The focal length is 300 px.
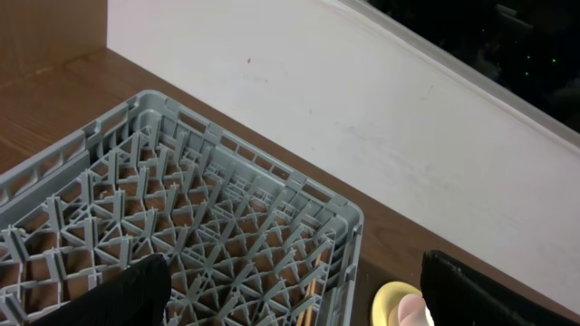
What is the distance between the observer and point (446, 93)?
22.87 inches

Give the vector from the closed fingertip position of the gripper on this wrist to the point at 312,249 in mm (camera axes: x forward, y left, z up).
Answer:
(487, -41, -137)

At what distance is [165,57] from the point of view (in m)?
0.709

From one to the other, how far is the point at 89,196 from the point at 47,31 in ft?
1.218

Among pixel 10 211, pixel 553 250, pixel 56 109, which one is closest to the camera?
pixel 10 211

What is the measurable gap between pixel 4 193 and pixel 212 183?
0.300 meters

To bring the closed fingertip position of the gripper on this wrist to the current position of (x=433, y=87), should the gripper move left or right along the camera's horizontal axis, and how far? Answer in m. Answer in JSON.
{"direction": "right", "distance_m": 0.282}

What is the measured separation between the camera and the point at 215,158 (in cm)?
60.8

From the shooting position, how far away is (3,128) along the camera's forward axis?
1.651 feet

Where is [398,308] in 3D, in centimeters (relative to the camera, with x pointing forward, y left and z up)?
(54.2, -19.7, -26.9)

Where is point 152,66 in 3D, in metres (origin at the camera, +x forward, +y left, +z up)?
(0.734, 0.350, 0.243)

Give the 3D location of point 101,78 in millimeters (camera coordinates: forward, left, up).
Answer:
(668, 437, 195)

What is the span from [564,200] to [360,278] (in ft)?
1.586

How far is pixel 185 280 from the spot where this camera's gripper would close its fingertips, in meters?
0.411

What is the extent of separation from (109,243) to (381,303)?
19.19 inches

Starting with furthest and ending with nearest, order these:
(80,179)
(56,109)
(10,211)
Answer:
(56,109) > (80,179) > (10,211)

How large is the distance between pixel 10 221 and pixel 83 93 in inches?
12.91

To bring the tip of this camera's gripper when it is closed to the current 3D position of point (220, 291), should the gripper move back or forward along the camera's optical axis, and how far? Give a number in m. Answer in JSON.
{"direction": "forward", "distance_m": 0.364}

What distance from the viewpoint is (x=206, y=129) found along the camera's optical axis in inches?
23.04

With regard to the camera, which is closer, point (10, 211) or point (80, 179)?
point (10, 211)

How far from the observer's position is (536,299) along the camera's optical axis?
78.1cm

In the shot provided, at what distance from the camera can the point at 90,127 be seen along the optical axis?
46.3cm

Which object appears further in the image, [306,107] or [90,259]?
[306,107]

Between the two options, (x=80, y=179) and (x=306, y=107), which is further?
(x=306, y=107)

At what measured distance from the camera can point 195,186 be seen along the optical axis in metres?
0.571

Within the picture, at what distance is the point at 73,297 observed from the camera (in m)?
0.388

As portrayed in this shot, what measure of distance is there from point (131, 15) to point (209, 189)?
455 mm
